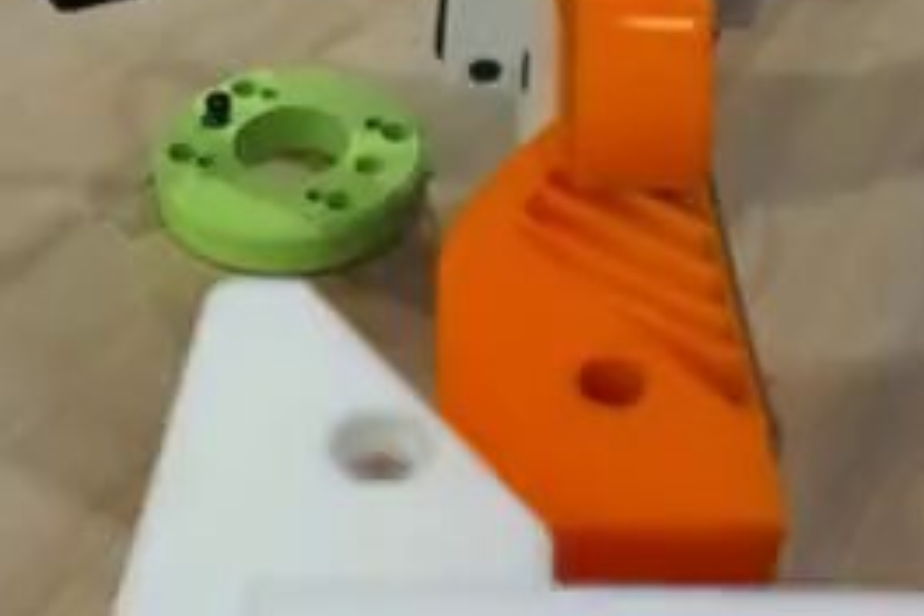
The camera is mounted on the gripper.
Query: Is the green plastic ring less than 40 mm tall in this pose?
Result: Yes
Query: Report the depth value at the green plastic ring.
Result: It's roughly 436 mm from the lens.
